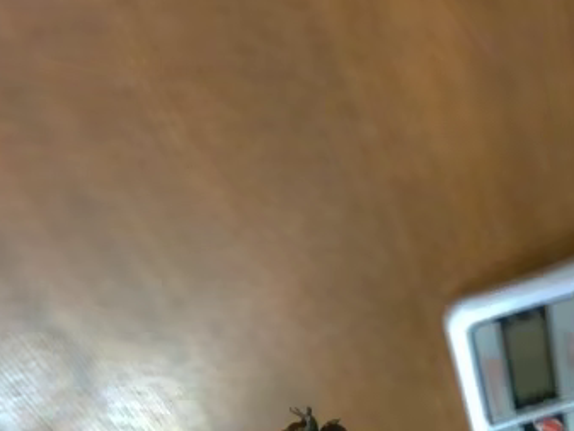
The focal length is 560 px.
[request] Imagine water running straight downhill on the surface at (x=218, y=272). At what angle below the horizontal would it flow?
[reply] about 0 deg
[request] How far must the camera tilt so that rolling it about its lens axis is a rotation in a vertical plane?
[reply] about 67 deg
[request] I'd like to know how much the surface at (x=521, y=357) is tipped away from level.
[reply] about 7 deg
